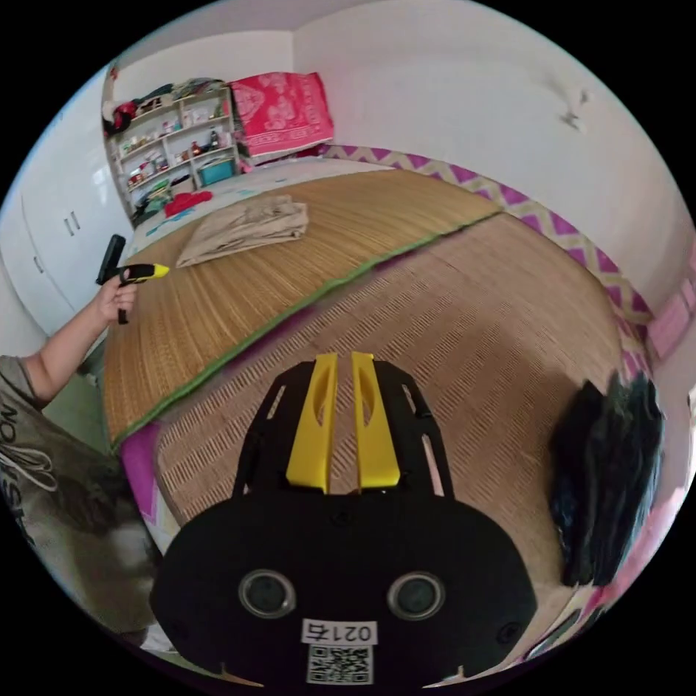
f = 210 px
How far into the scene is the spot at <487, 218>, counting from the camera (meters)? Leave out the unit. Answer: 0.860
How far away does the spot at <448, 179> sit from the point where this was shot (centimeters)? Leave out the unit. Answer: 122.0
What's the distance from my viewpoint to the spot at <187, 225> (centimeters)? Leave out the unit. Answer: 81.6
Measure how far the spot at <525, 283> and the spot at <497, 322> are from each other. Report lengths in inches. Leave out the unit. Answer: 12.5
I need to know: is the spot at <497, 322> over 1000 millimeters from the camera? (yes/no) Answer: No
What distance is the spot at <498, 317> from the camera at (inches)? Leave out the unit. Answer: 18.6
